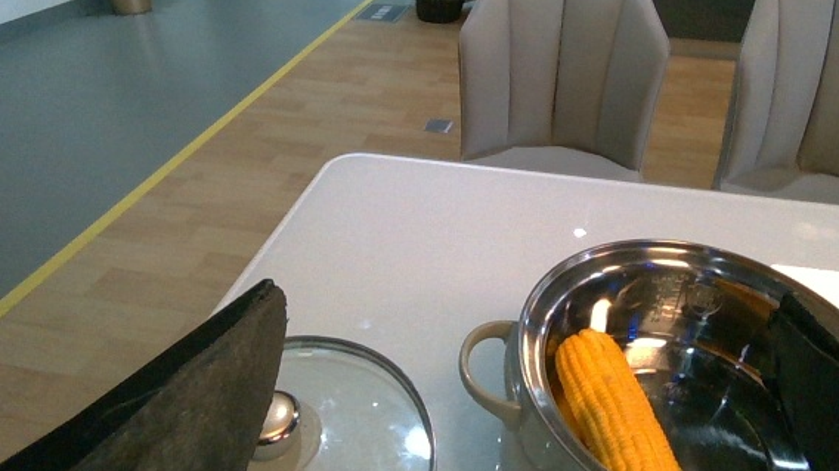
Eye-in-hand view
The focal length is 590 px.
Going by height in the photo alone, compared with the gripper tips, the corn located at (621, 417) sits lower.
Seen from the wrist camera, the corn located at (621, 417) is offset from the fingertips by 9 cm right.
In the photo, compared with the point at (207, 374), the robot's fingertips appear higher.
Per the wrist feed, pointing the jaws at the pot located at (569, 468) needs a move down.
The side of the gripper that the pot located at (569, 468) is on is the right.
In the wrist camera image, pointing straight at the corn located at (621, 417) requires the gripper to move down.
